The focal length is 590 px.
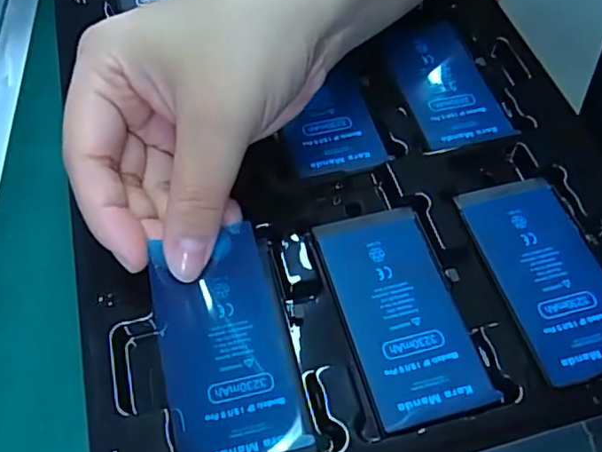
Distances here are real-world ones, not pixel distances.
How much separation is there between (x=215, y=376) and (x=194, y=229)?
0.054 m

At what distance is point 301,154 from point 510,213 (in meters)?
0.093

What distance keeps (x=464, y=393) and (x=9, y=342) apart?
0.703 feet

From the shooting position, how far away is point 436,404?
0.206 metres

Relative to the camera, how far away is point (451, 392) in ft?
0.682

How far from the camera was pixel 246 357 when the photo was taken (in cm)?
21.3

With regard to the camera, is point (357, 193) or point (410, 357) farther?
point (357, 193)

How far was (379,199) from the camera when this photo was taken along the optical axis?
25.6cm

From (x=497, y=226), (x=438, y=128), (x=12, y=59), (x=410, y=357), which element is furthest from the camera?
(x=12, y=59)

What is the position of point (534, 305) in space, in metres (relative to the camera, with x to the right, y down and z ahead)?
(0.089, 0.031, 0.228)

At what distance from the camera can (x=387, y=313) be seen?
8.81 inches

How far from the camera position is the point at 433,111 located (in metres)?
0.279

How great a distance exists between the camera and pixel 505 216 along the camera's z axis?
9.79 inches

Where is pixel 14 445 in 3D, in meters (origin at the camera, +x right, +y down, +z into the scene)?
(-0.129, 0.098, 0.260)

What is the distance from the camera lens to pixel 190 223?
19.6 cm

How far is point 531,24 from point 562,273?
23.58 inches

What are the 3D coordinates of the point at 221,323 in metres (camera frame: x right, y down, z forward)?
(-0.030, 0.037, 0.219)

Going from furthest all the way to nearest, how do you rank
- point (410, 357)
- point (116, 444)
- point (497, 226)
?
point (497, 226), point (410, 357), point (116, 444)

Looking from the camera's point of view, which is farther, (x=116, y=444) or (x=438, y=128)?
(x=438, y=128)

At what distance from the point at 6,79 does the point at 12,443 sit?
23.2 centimetres

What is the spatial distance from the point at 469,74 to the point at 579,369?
0.150 metres

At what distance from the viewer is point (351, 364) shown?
0.215 metres

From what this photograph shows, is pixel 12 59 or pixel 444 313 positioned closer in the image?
pixel 444 313
